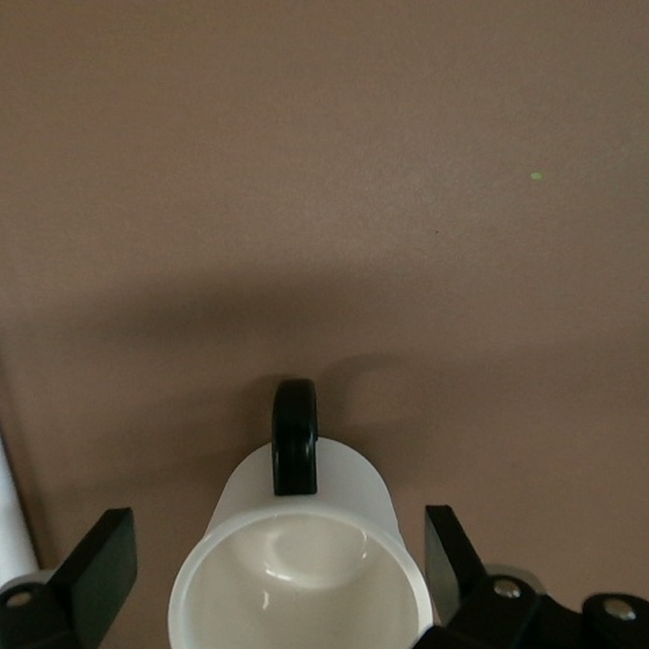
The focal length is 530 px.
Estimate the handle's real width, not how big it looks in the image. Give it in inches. 0.6in
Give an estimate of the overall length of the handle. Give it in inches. 1.9in
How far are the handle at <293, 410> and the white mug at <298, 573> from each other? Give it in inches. 4.8in
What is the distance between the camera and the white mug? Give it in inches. 10.8in
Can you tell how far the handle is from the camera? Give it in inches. 7.8in
